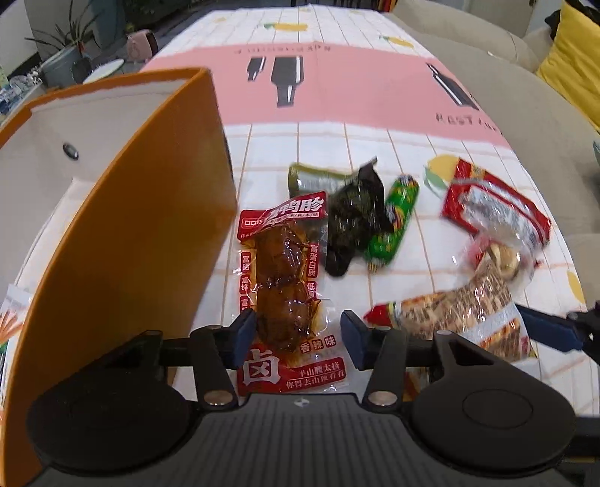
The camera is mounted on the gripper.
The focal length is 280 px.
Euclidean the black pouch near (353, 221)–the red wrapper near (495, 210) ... 5.3 inches
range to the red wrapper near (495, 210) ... 7.7 inches
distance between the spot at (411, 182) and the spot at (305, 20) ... 24.6 inches
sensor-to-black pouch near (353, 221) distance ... 7.0 inches
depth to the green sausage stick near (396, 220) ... 7.5 inches
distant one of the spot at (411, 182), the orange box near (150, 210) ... the spot at (411, 182)
